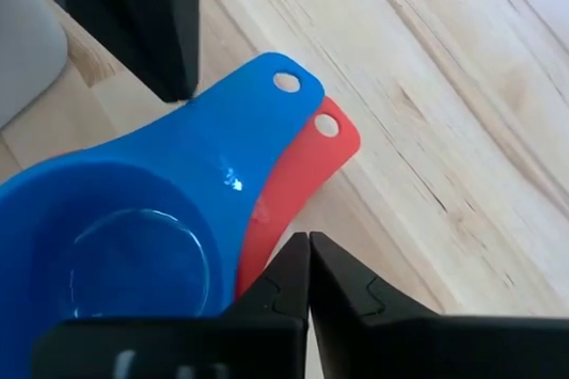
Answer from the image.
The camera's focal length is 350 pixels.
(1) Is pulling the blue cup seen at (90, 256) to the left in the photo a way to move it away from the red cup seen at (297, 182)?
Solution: yes
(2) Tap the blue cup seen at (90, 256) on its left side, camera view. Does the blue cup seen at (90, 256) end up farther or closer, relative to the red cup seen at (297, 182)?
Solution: closer
